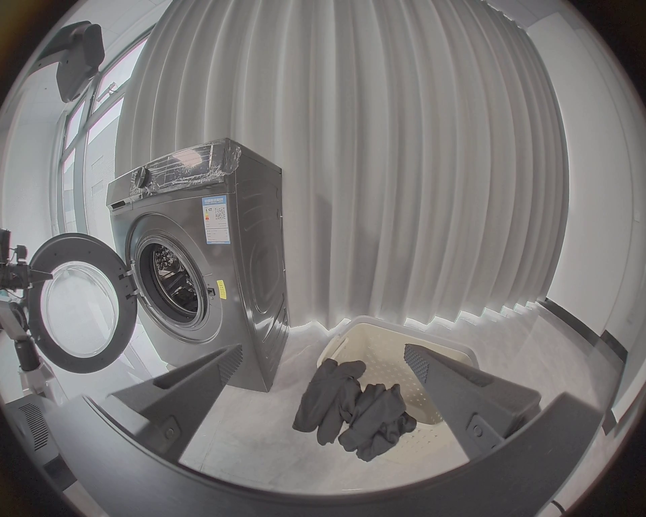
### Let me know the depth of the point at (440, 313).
0.938 m.

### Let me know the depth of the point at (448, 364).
0.063 m.

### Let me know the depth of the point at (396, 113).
0.585 m.

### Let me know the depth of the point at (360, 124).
0.654 m.

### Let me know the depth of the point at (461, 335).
0.816 m.

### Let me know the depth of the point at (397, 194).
0.740 m.

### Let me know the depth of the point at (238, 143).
0.340 m.

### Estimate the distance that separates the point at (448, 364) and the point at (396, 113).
0.893 m.

